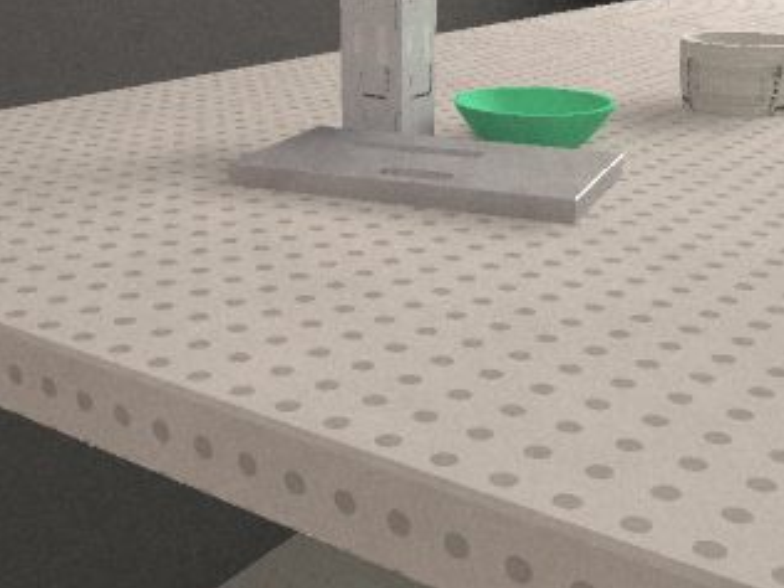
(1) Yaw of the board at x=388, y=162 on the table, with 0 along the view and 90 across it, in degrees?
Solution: approximately 67 degrees
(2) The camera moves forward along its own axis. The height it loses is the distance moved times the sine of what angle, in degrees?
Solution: approximately 20 degrees
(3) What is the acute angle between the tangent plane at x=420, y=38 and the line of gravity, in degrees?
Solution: approximately 0 degrees
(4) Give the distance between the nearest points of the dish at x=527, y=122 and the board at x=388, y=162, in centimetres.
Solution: approximately 1.7 cm
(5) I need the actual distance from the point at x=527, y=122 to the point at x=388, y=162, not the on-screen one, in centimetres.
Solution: approximately 8.8 cm
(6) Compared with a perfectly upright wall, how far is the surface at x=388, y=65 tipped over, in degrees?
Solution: approximately 0 degrees
